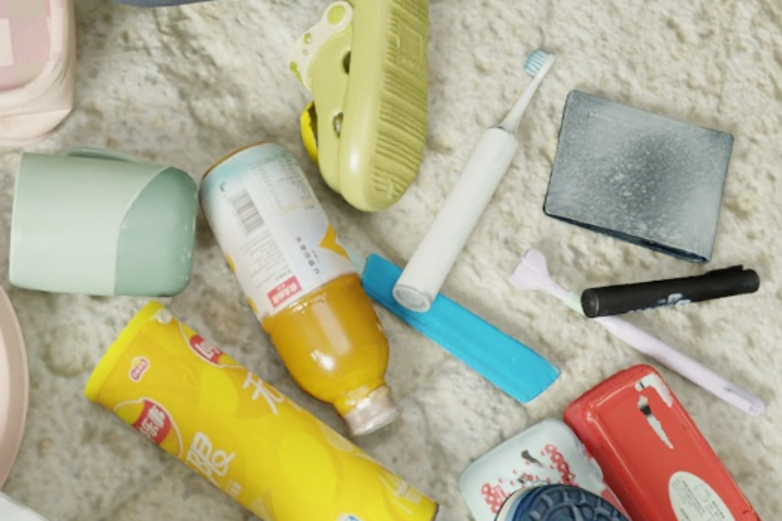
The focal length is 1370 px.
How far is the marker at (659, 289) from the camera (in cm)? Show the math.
Edge pixels: (581, 304), (759, 277)
Physical span across the line of sight ≈ 11.8 cm
Apparent span = sqrt((759 - 581)^2 + (304 - 277)^2) = 180 px
Distance = focal length * physical span / apparent span = 1370 * 11.8 / 180 = 89.8 cm
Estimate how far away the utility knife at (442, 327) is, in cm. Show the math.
Edge pixels: (351, 254), (546, 390)
Physical span across the line of sight ≈ 15.3 cm
Apparent span = sqrt((546 - 351)^2 + (390 - 254)^2) = 238 px
Distance = focal length * physical span / apparent span = 1370 * 15.3 / 238 = 88.1 cm
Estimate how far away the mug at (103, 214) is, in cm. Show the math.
Edge pixels: (11, 224), (196, 224)
Physical span across the line of sight ≈ 11.4 cm
Apparent span = 196 - 11 = 185 px
Distance = focal length * physical span / apparent span = 1370 * 11.4 / 185 = 84.4 cm
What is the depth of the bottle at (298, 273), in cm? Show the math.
Edge pixels: (230, 154), (378, 428)
Physical span across the line of sight ≈ 19.2 cm
Apparent span = sqrt((378 - 230)^2 + (428 - 154)^2) = 311 px
Distance = focal length * physical span / apparent span = 1370 * 19.2 / 311 = 84.6 cm
